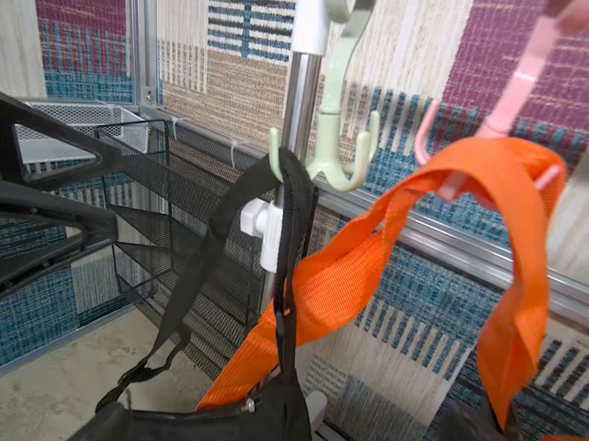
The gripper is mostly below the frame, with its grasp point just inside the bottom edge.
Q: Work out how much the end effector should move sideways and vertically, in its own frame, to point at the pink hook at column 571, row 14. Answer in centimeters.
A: 10.6 centimeters to the right, then 10.6 centimeters up.
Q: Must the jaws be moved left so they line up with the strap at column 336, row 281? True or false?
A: False.
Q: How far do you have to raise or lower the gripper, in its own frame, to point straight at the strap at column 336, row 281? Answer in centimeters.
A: 2.8 centimeters down.
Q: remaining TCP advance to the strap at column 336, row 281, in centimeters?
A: Approximately 11.5 centimeters.
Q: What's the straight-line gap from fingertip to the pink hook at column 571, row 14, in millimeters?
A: Approximately 170 millimeters.
